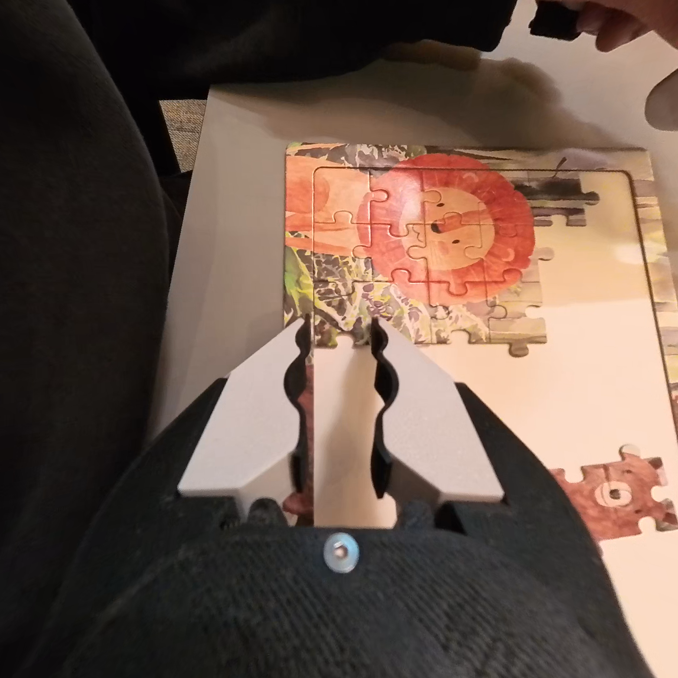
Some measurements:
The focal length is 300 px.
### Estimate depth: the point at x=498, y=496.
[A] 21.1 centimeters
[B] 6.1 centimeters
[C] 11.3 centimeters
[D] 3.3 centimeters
[B]

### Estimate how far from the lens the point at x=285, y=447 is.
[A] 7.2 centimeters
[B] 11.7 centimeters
[A]

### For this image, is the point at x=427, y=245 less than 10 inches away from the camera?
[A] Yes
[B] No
[A]

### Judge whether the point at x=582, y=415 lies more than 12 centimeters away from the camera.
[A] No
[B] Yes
[B]

